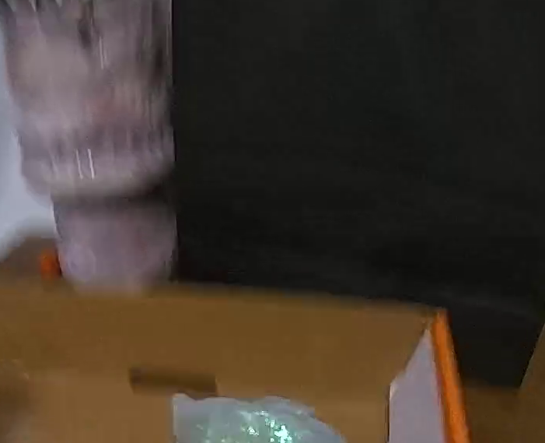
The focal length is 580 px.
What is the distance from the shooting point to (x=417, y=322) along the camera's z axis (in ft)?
1.03

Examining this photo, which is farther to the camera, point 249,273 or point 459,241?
point 249,273

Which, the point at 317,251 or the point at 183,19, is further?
the point at 317,251

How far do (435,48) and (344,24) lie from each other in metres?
0.05

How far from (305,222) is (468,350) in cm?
13.7

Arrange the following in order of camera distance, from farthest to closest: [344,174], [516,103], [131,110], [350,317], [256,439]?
[131,110] → [344,174] → [350,317] → [516,103] → [256,439]

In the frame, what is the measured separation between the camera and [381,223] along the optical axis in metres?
0.35

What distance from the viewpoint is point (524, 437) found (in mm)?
321

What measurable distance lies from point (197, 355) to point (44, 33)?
0.23m

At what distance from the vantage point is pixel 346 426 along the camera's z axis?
1.076 ft

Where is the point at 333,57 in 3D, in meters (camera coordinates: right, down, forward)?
(0.035, -0.095, 0.324)

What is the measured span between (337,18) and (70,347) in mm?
262

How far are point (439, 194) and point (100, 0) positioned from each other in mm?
243

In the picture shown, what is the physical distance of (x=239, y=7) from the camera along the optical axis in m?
0.33

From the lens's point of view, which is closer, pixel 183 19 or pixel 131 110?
pixel 183 19

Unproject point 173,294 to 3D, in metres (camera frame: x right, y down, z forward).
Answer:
(-0.057, 0.042, 0.331)

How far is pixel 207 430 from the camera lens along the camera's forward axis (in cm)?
12.2

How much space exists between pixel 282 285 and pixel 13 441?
0.21 meters

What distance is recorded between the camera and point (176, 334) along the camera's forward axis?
0.34m

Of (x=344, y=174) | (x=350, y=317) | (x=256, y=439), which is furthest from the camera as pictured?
(x=344, y=174)

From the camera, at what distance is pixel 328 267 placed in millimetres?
380

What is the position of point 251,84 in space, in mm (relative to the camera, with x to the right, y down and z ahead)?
(-12, -84, 345)

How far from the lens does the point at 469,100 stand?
30.1 centimetres
